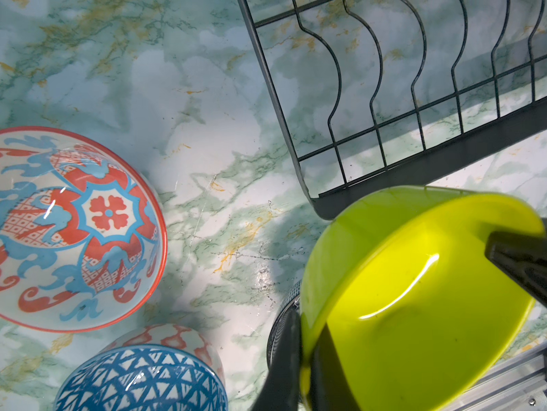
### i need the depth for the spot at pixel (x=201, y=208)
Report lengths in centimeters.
Approximately 21.2 cm.

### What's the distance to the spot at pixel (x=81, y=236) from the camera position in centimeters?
Approximately 20.6 cm.

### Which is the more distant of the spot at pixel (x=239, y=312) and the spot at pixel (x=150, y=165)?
The spot at pixel (x=239, y=312).

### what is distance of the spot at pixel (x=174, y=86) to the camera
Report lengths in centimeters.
Approximately 18.5 cm.

